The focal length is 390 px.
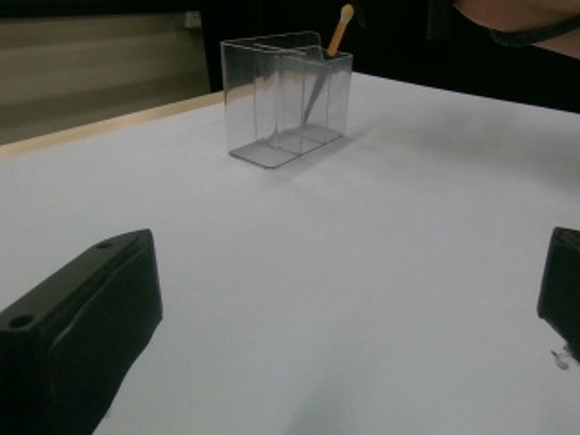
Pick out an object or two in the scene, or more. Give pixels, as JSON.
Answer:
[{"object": "clear glossy plastic organiser", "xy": [289, 96]}]

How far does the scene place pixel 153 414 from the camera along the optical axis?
0.525ft

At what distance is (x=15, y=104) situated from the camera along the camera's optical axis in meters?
1.303

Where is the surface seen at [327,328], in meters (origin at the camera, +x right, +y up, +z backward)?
(0.019, -0.057, -0.200)

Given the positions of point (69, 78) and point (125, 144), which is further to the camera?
point (69, 78)

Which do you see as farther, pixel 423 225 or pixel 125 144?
pixel 125 144

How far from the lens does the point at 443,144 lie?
42.5 cm

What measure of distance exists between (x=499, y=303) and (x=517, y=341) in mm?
27

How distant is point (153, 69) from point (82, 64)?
0.886 ft

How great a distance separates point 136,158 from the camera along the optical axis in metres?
0.371

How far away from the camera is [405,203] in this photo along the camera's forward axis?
1.025ft

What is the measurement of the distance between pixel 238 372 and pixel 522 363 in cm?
13.5

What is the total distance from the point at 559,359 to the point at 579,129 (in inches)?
16.54

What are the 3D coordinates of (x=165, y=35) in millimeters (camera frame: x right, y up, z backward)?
(-490, 722, -1578)

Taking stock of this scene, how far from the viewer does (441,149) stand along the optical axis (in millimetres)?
412

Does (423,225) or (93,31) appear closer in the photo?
(423,225)

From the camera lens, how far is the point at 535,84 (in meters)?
0.744

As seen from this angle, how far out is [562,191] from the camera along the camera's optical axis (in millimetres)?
338
